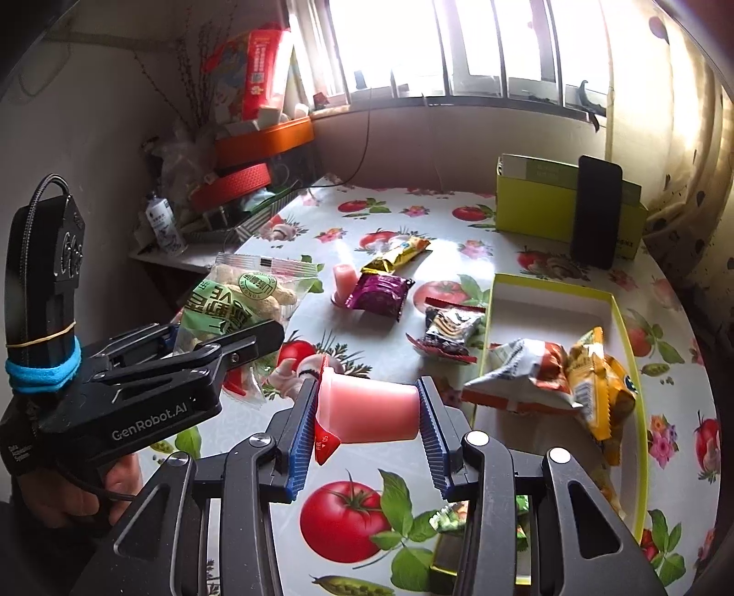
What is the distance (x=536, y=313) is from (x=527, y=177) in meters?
0.219

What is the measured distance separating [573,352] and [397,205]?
0.461 metres

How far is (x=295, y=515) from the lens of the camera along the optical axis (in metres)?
0.171

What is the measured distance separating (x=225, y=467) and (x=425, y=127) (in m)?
0.756

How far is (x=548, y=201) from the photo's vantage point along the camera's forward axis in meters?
0.343

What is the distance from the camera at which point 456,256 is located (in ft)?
1.250

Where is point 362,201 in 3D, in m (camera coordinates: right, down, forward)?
(-0.010, -0.245, 0.595)

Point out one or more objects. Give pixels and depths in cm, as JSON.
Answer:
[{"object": "purple packet", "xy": [378, 295], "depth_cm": 30.3}, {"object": "yellow packet", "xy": [596, 385], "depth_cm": 13.8}, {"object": "lime box", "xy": [542, 206], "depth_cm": 35.4}, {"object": "gold bar", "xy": [396, 255], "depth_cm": 35.2}, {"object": "white-orange packet", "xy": [523, 372], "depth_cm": 16.4}, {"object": "black phone", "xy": [596, 211], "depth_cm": 28.7}]

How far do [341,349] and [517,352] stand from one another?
17.3cm

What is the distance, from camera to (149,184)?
748 mm

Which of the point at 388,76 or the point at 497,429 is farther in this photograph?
the point at 388,76

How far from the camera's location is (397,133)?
633 mm

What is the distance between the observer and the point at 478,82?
1.586 ft

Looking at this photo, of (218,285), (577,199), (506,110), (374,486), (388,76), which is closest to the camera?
(218,285)

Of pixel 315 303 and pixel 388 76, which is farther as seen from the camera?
pixel 388 76

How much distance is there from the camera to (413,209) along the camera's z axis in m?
0.523

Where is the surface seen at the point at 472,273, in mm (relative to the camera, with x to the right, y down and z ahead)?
(137, -49, 347)

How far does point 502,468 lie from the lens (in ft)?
0.204
